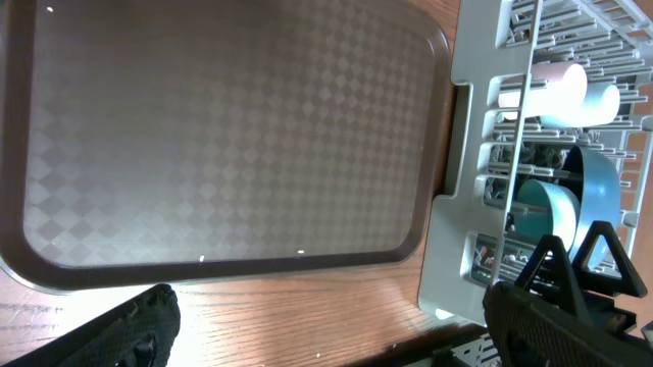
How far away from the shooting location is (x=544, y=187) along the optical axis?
0.447 m

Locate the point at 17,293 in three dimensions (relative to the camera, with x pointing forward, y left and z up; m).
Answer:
(0.230, 0.218, -0.076)

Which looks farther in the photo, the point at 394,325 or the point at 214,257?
the point at 394,325

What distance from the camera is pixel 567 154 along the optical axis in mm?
492

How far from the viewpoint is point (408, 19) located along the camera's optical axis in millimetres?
382

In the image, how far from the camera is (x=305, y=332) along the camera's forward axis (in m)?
0.370

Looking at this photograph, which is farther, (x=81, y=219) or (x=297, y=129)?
(x=297, y=129)

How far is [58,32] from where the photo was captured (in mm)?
222

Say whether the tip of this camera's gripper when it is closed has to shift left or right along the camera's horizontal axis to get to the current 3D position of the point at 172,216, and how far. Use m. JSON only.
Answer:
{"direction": "left", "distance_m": 0.130}

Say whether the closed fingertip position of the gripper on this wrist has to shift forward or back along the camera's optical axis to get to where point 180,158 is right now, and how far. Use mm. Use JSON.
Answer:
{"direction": "forward", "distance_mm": 180}

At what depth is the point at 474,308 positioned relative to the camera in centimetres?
39.3

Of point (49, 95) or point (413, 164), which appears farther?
point (413, 164)

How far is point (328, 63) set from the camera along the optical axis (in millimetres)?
337

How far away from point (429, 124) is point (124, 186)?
0.342 m

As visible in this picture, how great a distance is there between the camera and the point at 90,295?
0.251 m

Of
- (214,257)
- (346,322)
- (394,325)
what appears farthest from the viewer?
(394,325)

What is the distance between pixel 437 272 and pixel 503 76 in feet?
0.835

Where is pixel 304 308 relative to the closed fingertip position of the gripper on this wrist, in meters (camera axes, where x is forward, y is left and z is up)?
(0.270, 0.026, -0.103)

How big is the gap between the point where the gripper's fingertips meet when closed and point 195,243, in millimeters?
229

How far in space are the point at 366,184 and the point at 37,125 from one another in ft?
0.965

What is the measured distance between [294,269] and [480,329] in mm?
399

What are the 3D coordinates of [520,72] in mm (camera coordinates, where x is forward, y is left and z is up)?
(365, -213, 124)

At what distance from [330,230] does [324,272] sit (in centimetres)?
4.7

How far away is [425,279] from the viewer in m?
0.450

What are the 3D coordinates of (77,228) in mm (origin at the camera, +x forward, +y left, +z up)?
(243, 187, -33)

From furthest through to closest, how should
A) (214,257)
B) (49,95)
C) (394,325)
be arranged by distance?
(394,325)
(214,257)
(49,95)

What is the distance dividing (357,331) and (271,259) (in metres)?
0.164
